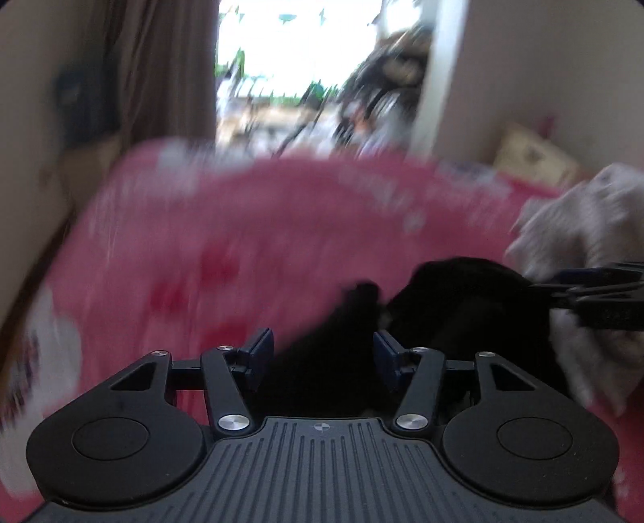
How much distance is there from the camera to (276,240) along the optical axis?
1.361 feet

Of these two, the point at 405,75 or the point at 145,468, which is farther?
the point at 405,75

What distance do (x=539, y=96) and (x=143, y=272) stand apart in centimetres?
200.2

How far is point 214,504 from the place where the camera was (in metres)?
0.035

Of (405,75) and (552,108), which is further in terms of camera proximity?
(405,75)

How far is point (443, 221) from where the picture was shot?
0.543 metres

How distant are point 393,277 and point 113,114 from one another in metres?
1.312

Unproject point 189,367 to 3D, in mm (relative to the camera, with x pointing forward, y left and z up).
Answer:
(96, 48, -36)

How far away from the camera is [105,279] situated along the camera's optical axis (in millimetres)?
300

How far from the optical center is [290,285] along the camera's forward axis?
1.164ft

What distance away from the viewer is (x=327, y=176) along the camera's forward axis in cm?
60.3

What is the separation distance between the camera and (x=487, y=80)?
1.220 metres

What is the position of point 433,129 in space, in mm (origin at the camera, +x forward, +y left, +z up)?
(1475, -615, 759)

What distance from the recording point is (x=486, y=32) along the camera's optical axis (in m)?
1.062

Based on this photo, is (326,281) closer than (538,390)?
No

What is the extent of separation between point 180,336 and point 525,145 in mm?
1803

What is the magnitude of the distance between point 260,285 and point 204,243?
4.19 inches

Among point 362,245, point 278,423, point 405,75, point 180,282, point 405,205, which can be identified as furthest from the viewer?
point 405,75

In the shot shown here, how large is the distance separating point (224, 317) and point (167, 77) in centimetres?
126.6

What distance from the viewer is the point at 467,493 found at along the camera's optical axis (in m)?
0.037

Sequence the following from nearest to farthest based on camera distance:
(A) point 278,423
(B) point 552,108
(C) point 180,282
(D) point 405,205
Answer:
(A) point 278,423, (C) point 180,282, (D) point 405,205, (B) point 552,108

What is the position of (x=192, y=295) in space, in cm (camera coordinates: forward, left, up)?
(31.3, 14.5, -3.3)

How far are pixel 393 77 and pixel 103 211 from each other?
6.159 feet
